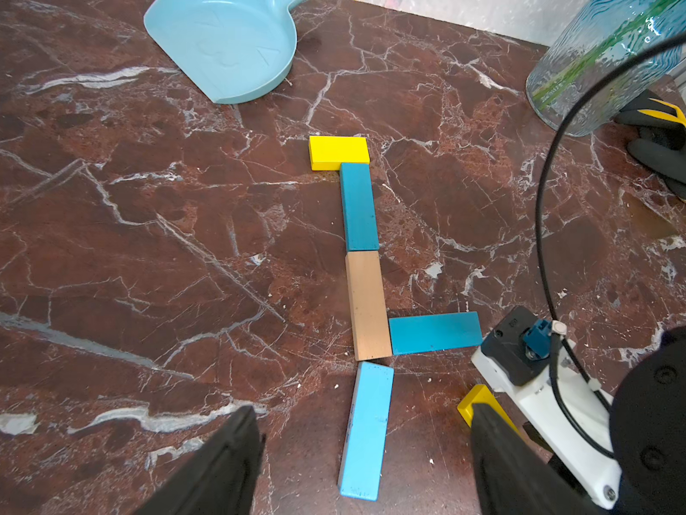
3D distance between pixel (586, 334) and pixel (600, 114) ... 28.1 cm
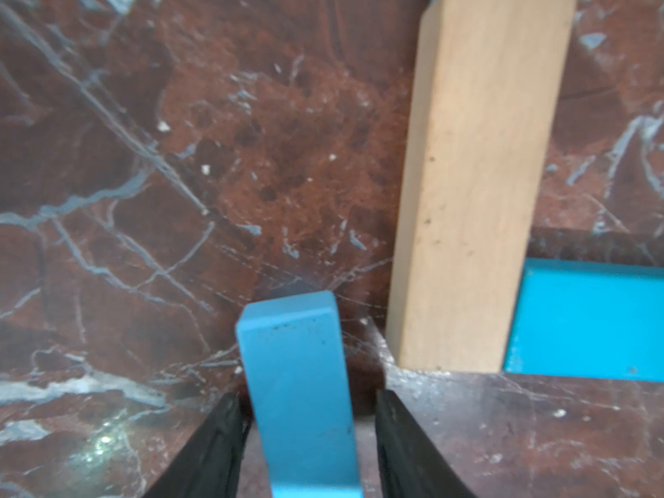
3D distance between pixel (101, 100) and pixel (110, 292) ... 5.3 cm
